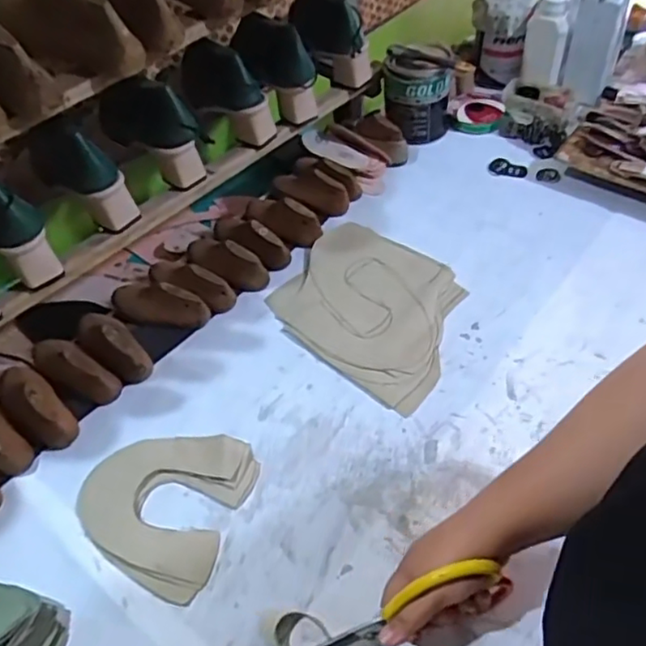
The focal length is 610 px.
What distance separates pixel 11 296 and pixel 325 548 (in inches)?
18.60

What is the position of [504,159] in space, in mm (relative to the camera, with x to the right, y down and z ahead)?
(299, -269, 980)

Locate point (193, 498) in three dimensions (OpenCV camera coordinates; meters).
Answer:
(-0.137, 0.189, 0.676)

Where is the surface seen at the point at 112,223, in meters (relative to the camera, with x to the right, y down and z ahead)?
(-0.263, -0.126, 0.794)

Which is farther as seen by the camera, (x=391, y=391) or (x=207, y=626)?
(x=391, y=391)

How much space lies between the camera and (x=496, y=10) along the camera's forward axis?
3.315ft

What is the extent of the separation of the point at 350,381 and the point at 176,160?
372mm

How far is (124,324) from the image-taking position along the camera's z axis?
0.834 meters

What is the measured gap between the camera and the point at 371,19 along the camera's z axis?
144.6 centimetres

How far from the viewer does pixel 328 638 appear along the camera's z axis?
56.5cm

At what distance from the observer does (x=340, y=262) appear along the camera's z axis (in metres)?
0.863

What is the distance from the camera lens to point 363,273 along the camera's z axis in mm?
848

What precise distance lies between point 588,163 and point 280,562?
27.69 inches

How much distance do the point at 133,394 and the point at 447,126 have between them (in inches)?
26.78

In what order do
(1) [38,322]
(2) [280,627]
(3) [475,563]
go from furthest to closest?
(1) [38,322] → (2) [280,627] → (3) [475,563]

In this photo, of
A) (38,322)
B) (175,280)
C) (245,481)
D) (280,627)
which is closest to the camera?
(280,627)

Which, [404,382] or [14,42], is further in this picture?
[404,382]

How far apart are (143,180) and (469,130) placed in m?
0.636

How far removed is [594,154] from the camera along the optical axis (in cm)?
89.9

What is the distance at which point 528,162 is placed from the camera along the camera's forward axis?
0.976 metres

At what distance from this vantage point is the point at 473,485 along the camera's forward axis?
2.135 ft

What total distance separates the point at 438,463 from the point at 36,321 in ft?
2.300

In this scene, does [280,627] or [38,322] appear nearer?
[280,627]
